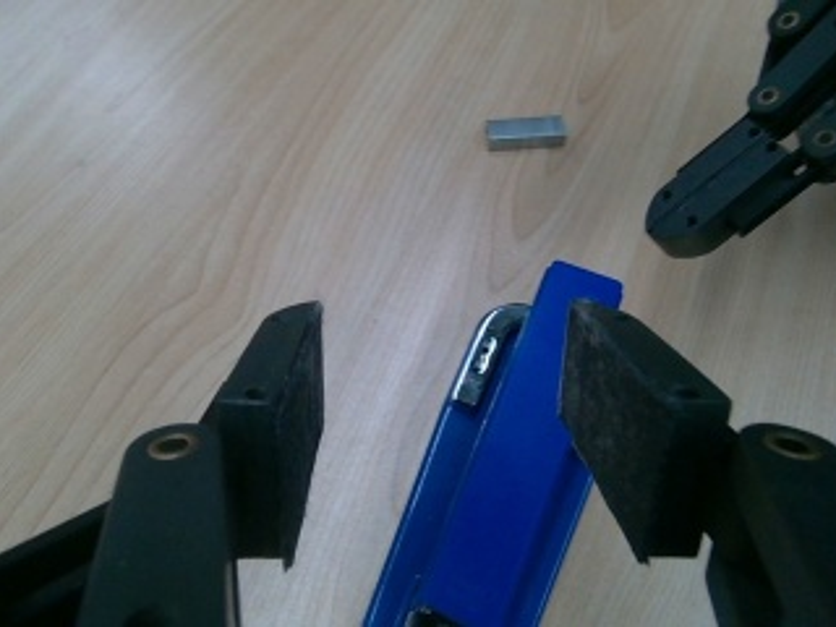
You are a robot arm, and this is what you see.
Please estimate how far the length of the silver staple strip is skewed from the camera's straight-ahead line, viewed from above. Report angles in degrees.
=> 83 deg
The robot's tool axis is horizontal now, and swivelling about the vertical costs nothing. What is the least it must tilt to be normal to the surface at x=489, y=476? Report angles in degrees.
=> 74 deg
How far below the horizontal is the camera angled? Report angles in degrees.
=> 64 deg
